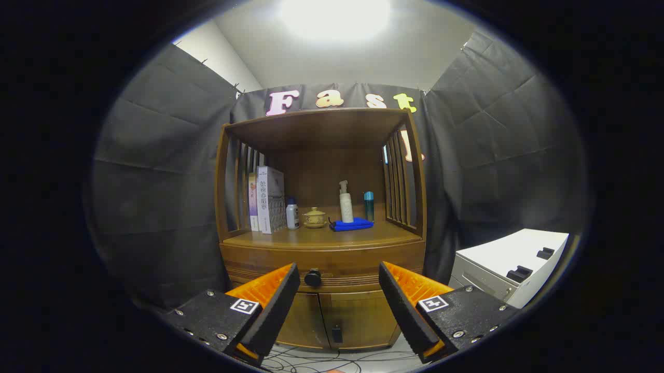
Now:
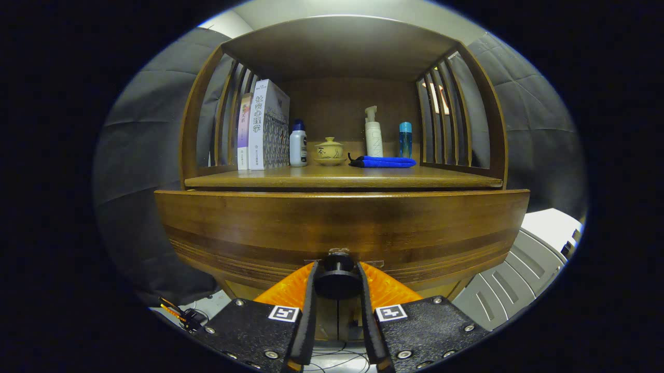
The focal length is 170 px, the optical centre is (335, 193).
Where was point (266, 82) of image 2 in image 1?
[266, 168]
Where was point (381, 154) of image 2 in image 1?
[351, 218]
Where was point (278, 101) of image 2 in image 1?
[275, 181]
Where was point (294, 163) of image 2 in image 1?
[291, 228]
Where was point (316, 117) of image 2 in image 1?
[304, 184]
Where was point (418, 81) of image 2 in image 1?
[383, 146]
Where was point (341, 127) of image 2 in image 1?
[323, 193]
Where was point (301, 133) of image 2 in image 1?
[293, 207]
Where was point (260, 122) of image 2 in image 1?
[266, 202]
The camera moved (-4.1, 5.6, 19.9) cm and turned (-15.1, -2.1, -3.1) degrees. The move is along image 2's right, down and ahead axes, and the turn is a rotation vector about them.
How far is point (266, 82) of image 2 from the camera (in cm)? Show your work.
Same point in image 1: (266, 168)
Lens distortion: too large to triangulate
Depth ~ 27.9 cm
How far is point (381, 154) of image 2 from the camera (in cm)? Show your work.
Same point in image 1: (351, 218)
Lens distortion: too large to triangulate
Depth ~ 42.7 cm
